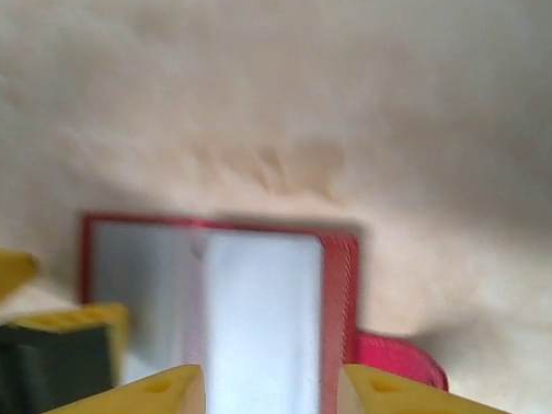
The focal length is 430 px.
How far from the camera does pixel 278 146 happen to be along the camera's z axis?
0.631ft

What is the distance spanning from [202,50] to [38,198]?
5.58 inches

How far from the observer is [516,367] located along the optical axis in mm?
153

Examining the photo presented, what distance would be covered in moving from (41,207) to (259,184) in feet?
0.500

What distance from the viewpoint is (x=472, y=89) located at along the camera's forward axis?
15.9 centimetres

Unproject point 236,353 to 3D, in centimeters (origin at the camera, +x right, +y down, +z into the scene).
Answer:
(-1.9, 6.9, 20.0)

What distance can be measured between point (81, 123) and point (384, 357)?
0.203m

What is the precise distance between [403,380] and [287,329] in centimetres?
11.1

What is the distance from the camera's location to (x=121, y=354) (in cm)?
18.9

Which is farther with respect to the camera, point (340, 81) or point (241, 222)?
point (241, 222)

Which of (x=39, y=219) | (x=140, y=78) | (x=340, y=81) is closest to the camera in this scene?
(x=340, y=81)

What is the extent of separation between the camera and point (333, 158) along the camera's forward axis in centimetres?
18.2

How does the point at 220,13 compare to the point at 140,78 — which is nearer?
the point at 220,13

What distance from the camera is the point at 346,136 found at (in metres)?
0.179

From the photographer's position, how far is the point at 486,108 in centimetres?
15.7

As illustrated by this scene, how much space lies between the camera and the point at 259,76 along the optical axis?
196mm

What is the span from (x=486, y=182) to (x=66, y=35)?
0.778ft

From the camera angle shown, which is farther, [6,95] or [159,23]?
[6,95]

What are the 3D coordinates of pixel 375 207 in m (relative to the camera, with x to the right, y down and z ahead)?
(0.040, 0.000, 0.174)

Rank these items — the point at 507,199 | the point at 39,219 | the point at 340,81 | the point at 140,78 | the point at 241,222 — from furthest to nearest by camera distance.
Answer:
the point at 39,219 > the point at 140,78 > the point at 241,222 > the point at 340,81 > the point at 507,199

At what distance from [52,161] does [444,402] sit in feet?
0.836

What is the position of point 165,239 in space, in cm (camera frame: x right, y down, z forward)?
(-5.7, 1.7, 22.0)

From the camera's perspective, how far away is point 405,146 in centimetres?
16.9
